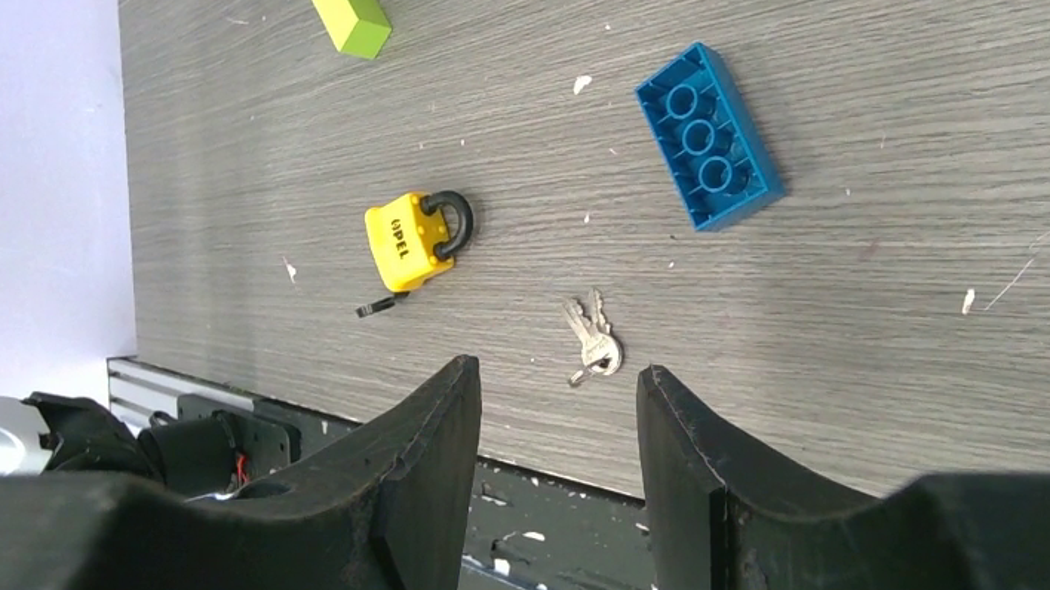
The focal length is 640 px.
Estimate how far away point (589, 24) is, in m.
0.293
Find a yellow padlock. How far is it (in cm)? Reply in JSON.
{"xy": [415, 245], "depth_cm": 34.2}
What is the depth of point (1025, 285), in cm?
20.0
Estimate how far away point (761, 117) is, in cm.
24.7
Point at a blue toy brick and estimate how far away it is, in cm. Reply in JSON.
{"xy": [725, 177], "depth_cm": 24.9}
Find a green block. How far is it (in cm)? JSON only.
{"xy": [359, 28], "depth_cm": 36.7}
